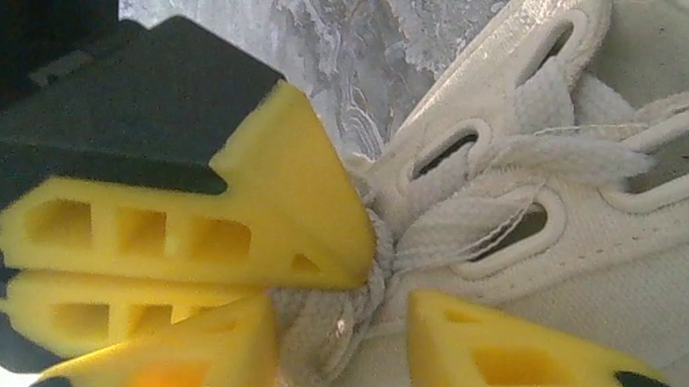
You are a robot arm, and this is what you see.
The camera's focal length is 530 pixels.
fingertip centering move for the shoe ... right: 1.6 inches, up: 0.9 inches
jaw tips to the shoe forward along the gripper's pointing direction ... 0.3 inches
